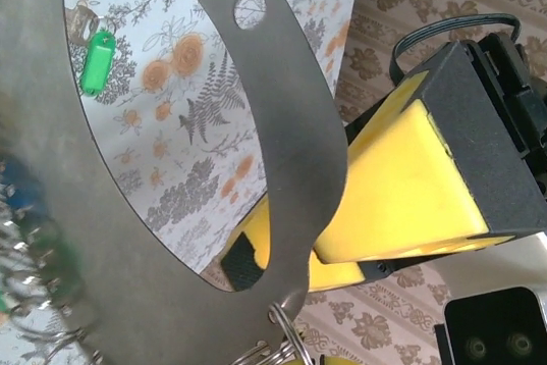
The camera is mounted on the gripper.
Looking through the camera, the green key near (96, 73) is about 29.4cm away.
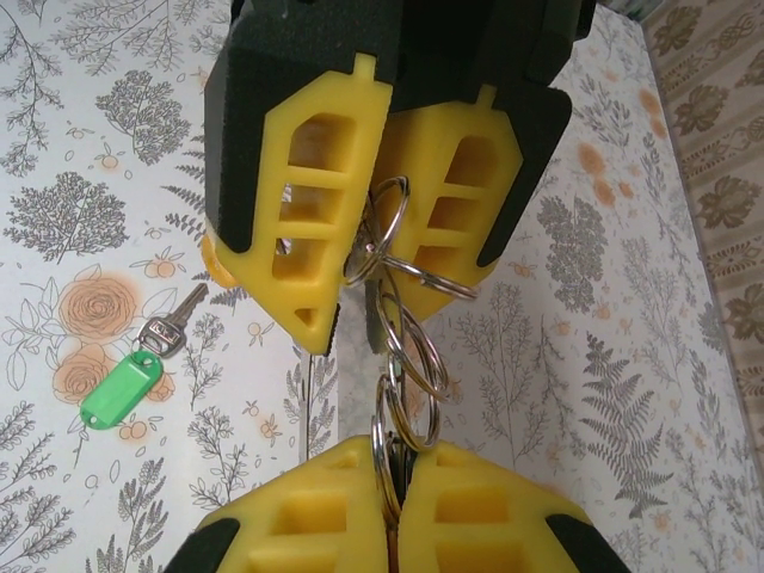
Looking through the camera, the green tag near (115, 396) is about 25.9cm away.
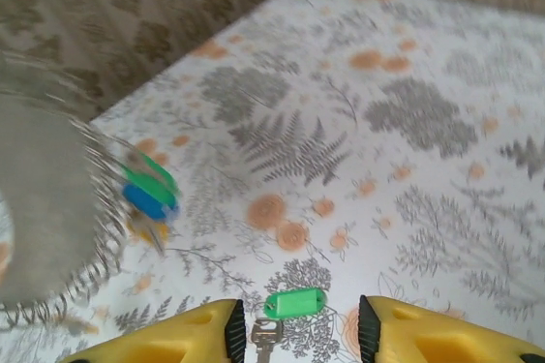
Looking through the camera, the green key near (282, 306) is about 29.5cm away.
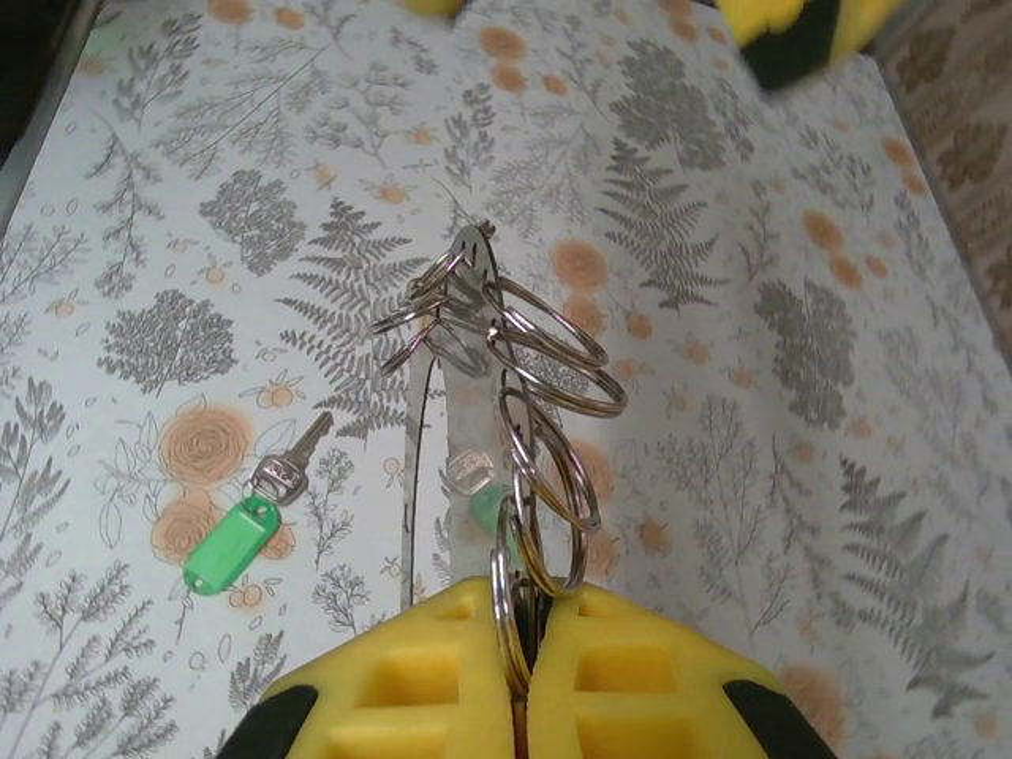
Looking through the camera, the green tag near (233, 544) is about 27.9cm away.
